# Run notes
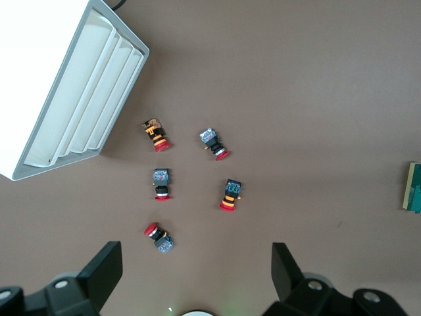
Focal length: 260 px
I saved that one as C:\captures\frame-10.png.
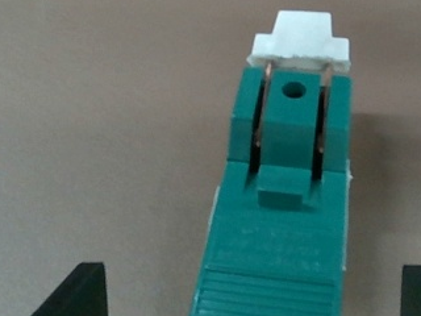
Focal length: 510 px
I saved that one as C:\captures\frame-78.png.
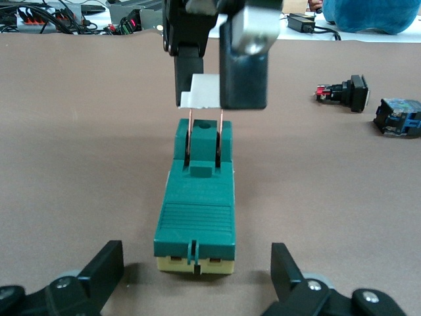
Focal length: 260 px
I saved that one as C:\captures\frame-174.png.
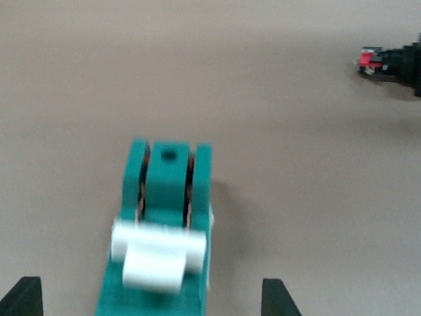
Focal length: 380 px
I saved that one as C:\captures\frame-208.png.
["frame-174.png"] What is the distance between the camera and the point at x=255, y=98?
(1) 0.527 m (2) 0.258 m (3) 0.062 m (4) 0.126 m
4
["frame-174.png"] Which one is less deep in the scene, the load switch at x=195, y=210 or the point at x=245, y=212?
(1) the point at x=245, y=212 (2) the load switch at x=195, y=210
2
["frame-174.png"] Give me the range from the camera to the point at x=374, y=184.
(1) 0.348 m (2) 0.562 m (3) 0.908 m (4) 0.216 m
4
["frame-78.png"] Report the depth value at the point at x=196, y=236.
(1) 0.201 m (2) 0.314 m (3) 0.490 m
1
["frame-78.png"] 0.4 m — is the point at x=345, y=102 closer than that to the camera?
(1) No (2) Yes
2
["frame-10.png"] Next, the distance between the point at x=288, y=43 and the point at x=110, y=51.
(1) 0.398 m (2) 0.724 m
1
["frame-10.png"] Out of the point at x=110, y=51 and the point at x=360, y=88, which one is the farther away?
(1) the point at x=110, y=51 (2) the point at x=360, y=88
2
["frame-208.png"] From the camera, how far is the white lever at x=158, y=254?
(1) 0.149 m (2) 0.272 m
1
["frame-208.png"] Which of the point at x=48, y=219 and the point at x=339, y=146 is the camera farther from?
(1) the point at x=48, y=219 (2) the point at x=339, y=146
2
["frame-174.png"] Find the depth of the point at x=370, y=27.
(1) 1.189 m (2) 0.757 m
2
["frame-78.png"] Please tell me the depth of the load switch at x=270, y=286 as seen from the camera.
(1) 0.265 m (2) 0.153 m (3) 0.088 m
2
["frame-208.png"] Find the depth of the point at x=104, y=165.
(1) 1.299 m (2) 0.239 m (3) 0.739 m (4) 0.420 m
2
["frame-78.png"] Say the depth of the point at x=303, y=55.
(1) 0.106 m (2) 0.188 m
2
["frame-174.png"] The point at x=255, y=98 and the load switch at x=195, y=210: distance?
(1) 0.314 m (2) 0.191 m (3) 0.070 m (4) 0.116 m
3
